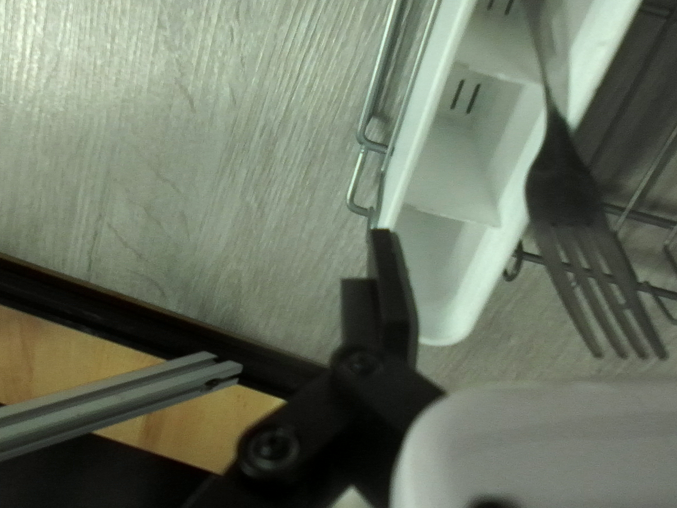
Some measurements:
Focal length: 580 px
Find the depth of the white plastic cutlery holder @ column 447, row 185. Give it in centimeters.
21.8
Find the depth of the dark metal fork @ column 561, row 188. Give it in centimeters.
16.4
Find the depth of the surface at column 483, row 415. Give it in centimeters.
8.0
